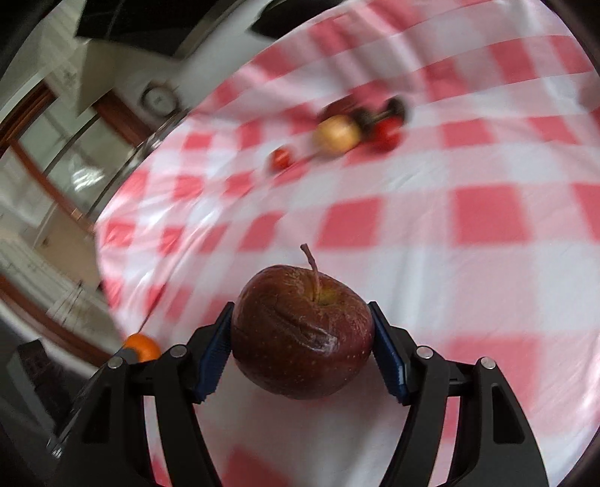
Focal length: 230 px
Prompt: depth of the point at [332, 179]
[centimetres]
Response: Roughly 24.0 centimetres

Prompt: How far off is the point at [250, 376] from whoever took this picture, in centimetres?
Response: Roughly 8.8 centimetres

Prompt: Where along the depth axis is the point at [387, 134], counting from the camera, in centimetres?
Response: Roughly 19.8 centimetres

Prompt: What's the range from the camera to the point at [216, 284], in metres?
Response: Roughly 0.249 metres

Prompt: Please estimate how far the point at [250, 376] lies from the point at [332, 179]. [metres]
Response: Roughly 0.208 metres

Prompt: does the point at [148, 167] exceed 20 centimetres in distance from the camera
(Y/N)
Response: Y

